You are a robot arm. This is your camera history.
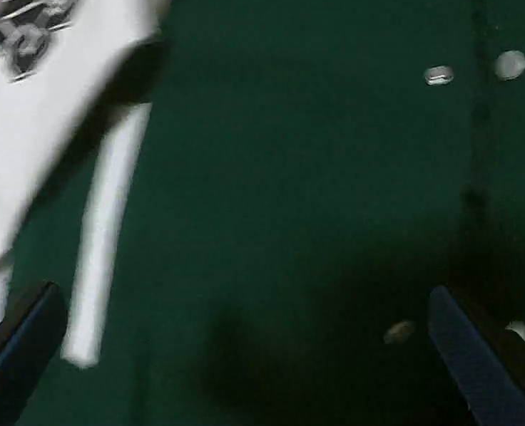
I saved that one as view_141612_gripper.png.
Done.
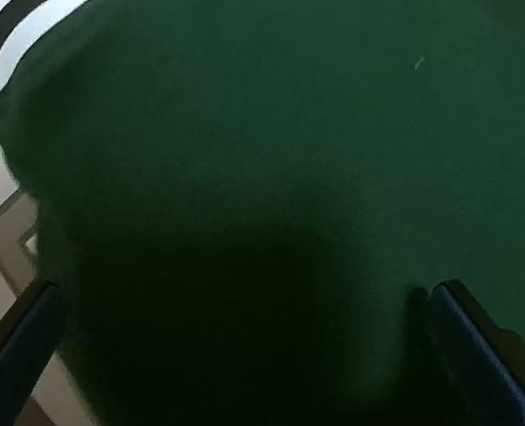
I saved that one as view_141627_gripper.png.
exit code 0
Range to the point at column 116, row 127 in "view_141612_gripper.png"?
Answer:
approximately 0.242 m
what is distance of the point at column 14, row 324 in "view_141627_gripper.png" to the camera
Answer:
approximately 0.090 m
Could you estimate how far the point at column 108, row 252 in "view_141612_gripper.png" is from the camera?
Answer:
approximately 0.233 m
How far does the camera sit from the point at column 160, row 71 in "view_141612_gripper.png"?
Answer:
approximately 0.234 m
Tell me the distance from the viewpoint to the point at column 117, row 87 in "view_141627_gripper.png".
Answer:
approximately 0.136 m
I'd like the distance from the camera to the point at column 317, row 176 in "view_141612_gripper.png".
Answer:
approximately 0.198 m
